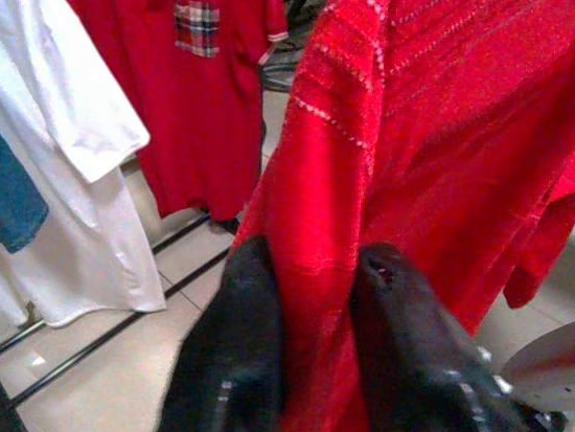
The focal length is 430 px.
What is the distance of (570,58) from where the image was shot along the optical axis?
0.366 ft

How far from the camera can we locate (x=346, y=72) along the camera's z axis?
71 millimetres

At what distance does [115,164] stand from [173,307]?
47.3 cm

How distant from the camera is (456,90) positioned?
9.9cm

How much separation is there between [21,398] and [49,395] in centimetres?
5.6

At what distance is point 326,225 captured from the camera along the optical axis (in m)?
0.073

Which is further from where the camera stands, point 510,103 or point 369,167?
point 510,103

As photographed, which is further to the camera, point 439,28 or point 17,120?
point 17,120

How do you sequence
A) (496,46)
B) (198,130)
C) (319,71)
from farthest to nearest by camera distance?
1. (198,130)
2. (496,46)
3. (319,71)

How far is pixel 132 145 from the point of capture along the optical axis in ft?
2.098

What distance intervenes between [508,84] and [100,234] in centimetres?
77.6

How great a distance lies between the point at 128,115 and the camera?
0.610m

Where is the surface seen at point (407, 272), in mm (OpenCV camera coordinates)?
(21, 10, 74)

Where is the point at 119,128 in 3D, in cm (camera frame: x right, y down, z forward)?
(-24.2, -12.7, 61.2)

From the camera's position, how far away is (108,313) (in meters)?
0.997

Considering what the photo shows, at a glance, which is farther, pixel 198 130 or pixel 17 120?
pixel 198 130

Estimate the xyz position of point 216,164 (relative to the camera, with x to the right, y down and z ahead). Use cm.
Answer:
(-15.7, -11.4, 95.1)

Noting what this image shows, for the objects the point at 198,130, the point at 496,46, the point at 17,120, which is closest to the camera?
the point at 496,46

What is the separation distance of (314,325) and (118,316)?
1.024m

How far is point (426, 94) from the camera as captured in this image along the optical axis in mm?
94

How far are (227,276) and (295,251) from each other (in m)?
0.012

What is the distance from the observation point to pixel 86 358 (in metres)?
0.921
